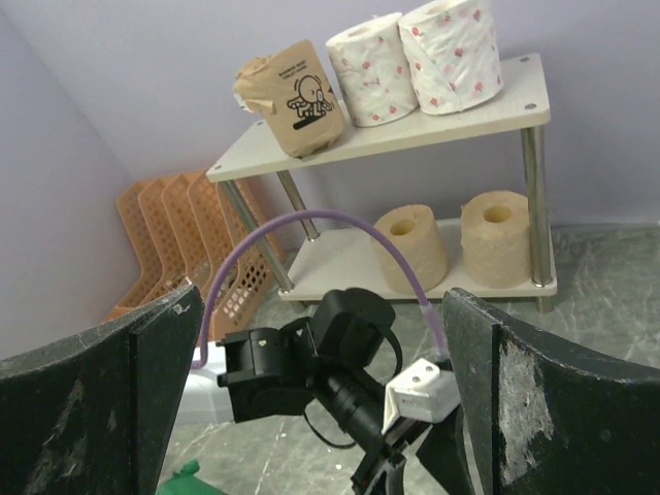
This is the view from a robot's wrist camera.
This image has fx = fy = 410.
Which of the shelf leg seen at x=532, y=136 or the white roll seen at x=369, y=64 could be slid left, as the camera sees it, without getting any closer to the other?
The white roll.

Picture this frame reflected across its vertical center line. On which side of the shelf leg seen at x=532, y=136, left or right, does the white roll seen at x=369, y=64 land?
Right.

